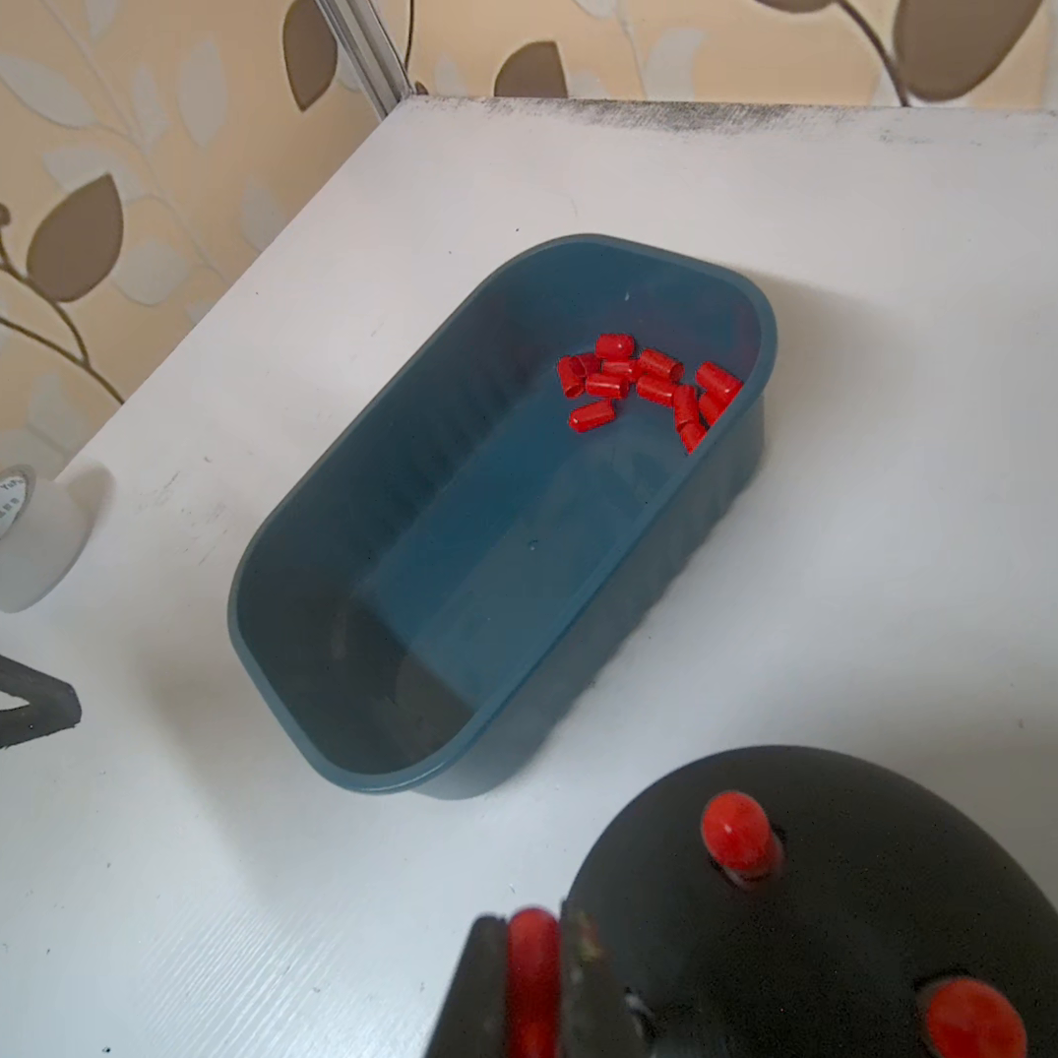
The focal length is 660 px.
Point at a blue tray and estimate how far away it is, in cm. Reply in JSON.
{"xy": [469, 550], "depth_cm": 34.9}
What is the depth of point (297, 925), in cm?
29.0
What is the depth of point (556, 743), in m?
0.280
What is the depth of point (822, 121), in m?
0.406
